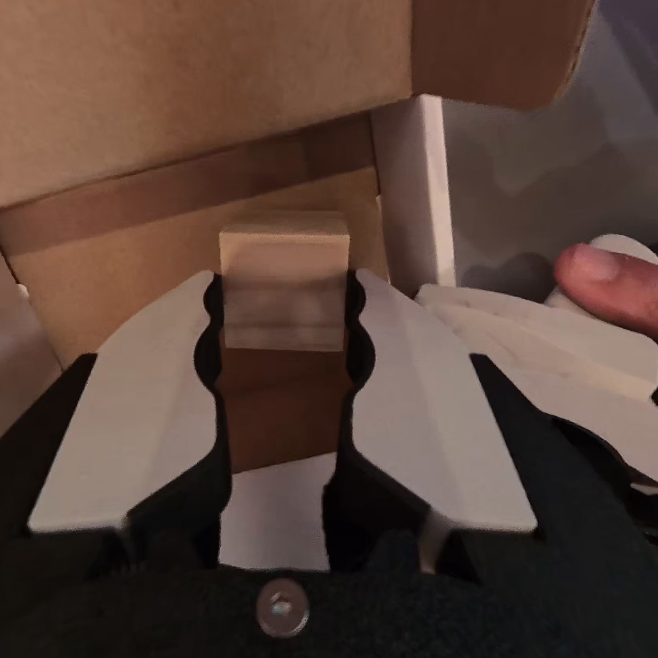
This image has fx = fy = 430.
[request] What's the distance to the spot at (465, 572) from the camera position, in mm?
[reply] 62mm
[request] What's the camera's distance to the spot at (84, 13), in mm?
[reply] 74mm
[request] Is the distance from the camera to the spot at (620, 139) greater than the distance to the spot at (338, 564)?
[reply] No
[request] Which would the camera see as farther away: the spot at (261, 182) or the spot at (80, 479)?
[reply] The spot at (261, 182)
